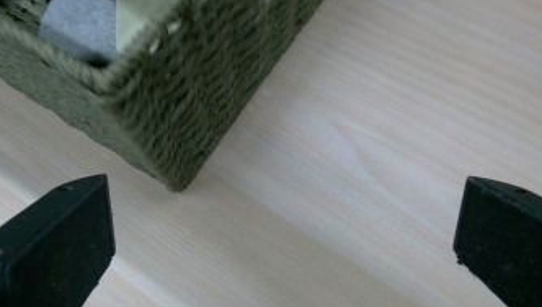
Input: In this picture, how far from the camera is pixel (x=281, y=23) in centimetres?
Output: ~20.9 centimeters
Input: Which is nearest the camera out of pixel (x=177, y=4) and pixel (x=395, y=188)?
Output: pixel (x=177, y=4)
Input: What's the distance to pixel (x=222, y=172) from the camera position in centimetres?
Output: ~22.0 centimeters
Input: Range to pixel (x=131, y=265) in centimetres?
Output: ~20.1 centimeters
Input: how far between pixel (x=222, y=172) and pixel (x=281, y=23)
In centimetres, please.
Output: ~9.5 centimeters
Input: is the camera less than 60 centimeters away from pixel (x=418, y=23)
(Y/N)
Output: Y
Input: Please estimate how far pixel (x=177, y=4) lies from pixel (x=131, y=265). In centimetres, please.
Output: ~15.1 centimeters
